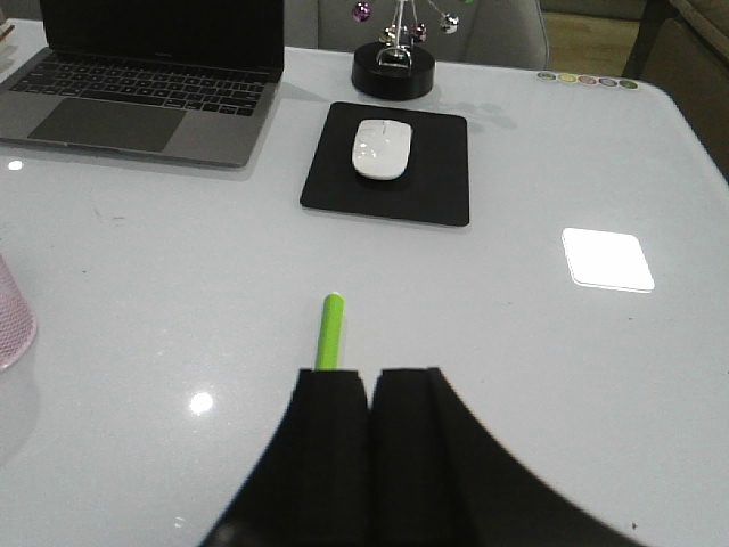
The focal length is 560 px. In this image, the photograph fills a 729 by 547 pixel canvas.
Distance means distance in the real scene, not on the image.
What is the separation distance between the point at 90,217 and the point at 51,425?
0.681 ft

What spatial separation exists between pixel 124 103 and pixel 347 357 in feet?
1.359

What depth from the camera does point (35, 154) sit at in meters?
0.562

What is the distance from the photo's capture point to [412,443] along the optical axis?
0.304 ft

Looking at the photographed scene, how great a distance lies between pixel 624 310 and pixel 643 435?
0.379 ft

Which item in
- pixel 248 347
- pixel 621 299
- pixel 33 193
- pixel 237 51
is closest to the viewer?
pixel 248 347

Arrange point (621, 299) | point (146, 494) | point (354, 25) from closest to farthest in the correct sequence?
point (146, 494), point (621, 299), point (354, 25)

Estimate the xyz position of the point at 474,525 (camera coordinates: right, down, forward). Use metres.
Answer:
(0.014, 0.033, 0.071)

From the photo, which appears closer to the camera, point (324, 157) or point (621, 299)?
point (621, 299)

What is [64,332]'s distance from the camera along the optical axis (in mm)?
411

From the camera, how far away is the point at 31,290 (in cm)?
43.7

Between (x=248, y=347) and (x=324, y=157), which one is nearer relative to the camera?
(x=248, y=347)

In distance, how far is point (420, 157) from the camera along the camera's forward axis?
602 millimetres

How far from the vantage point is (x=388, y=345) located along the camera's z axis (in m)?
0.421

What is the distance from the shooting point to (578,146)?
645 mm

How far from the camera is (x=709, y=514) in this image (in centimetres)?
34.6

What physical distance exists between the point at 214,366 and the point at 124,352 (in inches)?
2.56

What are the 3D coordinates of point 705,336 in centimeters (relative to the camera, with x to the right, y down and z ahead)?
(27.4, 6.0, 44.9)

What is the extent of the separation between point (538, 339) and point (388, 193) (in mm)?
205

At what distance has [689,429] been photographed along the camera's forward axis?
387 mm

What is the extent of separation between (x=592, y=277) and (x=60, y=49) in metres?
0.678

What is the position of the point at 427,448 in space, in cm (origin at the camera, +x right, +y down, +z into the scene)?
(1.1, 3.1, 9.2)

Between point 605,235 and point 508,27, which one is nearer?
point 605,235
